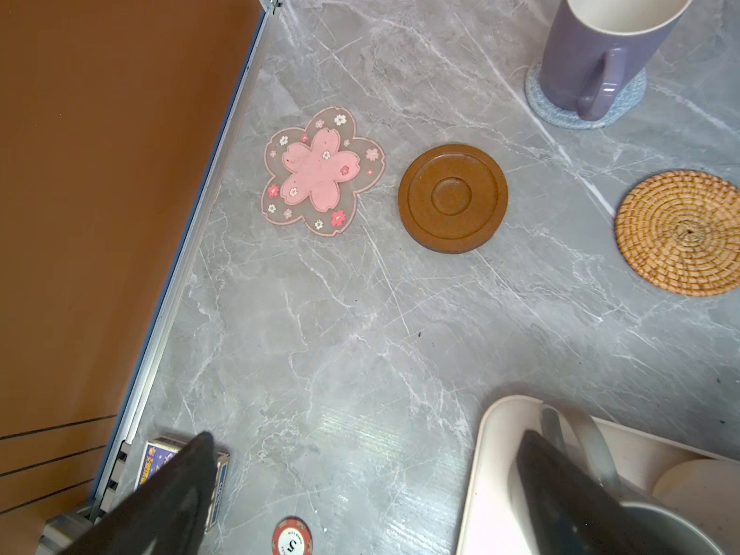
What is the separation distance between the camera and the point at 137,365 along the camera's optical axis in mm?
412

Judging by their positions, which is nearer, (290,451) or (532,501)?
(532,501)

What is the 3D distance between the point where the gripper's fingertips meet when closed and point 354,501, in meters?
0.242

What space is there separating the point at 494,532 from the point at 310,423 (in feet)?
0.590

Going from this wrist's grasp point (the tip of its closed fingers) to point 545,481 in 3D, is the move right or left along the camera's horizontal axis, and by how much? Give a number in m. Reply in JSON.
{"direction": "right", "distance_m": 0.047}

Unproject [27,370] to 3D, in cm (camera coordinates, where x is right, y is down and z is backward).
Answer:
(-33.6, 8.6, -30.3)

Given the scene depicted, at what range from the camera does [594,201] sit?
298 mm

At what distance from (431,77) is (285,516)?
0.463 meters

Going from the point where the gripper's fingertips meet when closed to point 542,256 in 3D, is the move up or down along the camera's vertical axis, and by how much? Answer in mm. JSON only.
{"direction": "up", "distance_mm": 68}

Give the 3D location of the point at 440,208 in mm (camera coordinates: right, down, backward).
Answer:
(72, -67, -321)

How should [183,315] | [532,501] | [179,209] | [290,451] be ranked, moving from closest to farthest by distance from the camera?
[532,501] < [290,451] < [183,315] < [179,209]

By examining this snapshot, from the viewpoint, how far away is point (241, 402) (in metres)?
0.331

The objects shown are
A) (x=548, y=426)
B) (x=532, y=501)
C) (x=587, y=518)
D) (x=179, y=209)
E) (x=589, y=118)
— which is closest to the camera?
(x=587, y=518)

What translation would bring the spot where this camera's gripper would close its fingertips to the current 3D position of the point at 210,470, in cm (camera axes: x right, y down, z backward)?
(-4.5, 0.4, 0.3)

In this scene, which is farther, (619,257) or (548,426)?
(619,257)

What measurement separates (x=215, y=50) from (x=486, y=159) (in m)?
0.394

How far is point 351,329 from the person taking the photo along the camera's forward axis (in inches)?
12.66

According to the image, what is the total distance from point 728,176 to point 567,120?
141mm

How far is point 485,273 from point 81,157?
0.416 meters

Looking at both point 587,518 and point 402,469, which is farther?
point 402,469

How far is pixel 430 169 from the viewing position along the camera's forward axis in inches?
12.93

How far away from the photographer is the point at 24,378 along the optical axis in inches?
11.92

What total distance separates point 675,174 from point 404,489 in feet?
1.188

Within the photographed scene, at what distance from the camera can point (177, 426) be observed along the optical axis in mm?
340

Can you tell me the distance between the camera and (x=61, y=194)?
299 mm

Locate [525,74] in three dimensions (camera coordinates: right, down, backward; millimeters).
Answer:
(170, -208, -339)

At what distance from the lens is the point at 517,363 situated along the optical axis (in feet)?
0.932
